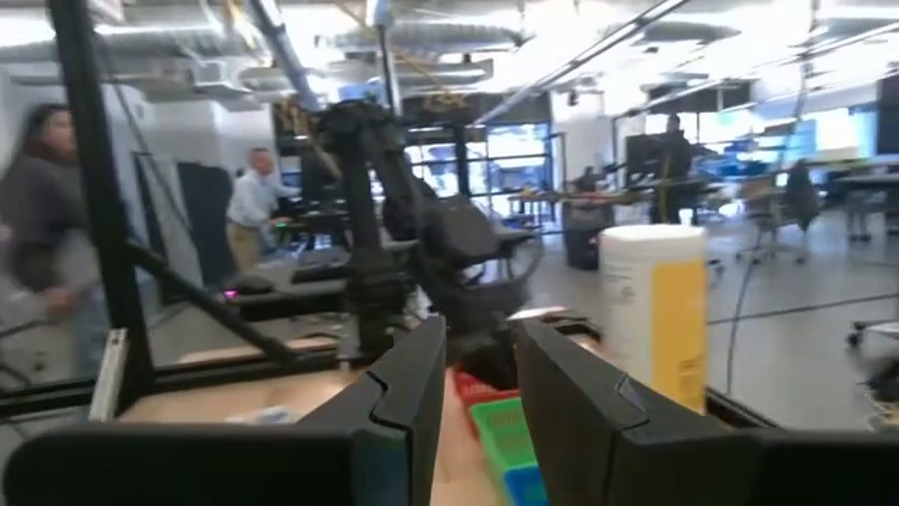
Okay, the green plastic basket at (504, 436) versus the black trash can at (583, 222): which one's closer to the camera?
the green plastic basket

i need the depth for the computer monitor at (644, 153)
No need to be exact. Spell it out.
four thousand two hundred ninety millimetres

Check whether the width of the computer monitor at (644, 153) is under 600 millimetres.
yes

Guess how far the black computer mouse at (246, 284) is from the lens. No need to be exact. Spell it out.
one thousand eighty-one millimetres

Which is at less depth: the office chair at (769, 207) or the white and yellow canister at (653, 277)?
the white and yellow canister

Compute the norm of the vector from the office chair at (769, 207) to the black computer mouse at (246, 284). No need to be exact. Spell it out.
five thousand two hundred seventy-seven millimetres

